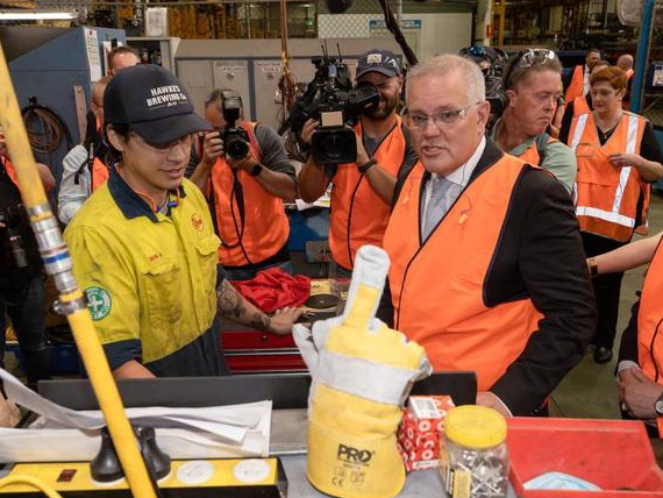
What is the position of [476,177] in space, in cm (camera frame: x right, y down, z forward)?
(40, -20, 157)

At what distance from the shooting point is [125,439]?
67 centimetres

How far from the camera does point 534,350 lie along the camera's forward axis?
147 centimetres

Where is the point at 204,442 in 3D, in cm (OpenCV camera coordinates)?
(-19, 29, 84)

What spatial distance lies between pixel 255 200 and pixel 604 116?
2323mm

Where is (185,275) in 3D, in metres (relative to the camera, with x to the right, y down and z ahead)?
(-0.43, 0.08, 1.67)

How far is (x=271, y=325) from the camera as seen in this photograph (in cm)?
214

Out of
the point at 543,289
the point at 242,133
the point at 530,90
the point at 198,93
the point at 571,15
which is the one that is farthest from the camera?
the point at 571,15

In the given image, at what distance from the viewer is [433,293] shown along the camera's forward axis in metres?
1.52

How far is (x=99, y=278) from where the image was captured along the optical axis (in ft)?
4.72

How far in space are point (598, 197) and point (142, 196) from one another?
3011mm

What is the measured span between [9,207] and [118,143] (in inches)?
61.5

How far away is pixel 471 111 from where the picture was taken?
5.34 feet

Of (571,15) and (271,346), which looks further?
(571,15)

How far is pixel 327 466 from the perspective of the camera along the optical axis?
2.55 ft

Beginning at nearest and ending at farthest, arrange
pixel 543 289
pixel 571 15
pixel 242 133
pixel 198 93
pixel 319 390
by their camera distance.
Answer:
pixel 319 390 → pixel 543 289 → pixel 242 133 → pixel 198 93 → pixel 571 15

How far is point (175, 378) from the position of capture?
99 cm

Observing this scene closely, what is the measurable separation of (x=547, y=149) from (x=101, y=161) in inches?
89.4

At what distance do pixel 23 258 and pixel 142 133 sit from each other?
1.62 m

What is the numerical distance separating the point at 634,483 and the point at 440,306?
0.64m

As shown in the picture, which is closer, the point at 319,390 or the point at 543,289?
the point at 319,390

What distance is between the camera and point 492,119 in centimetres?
300

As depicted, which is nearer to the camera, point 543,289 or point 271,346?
point 543,289
